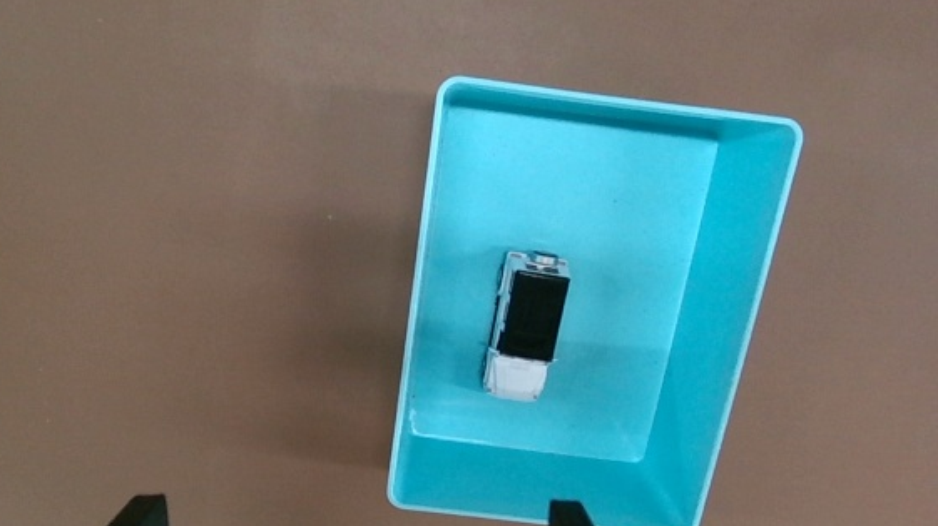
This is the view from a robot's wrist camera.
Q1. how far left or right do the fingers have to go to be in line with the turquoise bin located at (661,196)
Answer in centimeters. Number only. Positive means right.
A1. +22.3

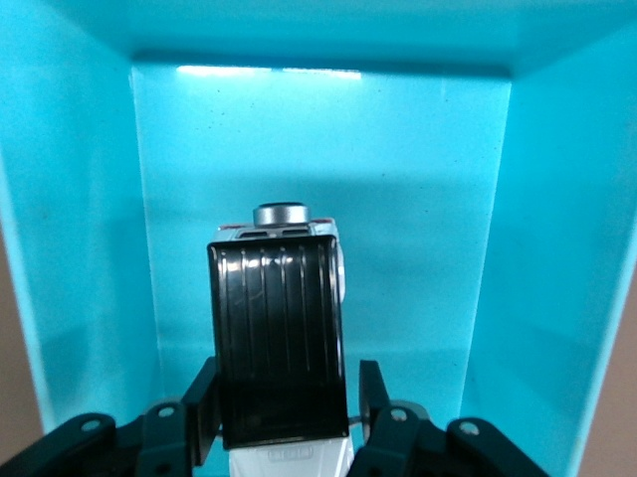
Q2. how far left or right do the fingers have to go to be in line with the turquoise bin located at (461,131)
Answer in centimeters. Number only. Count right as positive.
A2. +9.6

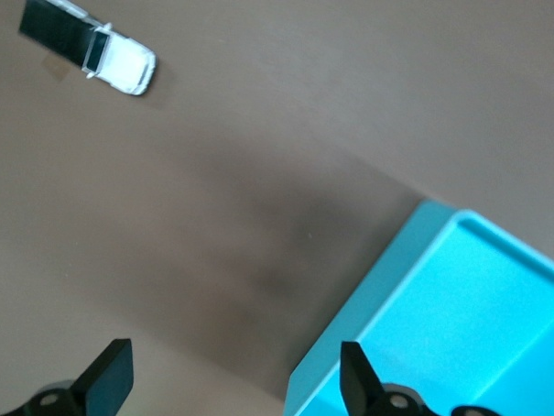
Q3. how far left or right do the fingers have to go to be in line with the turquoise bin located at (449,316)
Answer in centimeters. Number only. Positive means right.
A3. +24.3

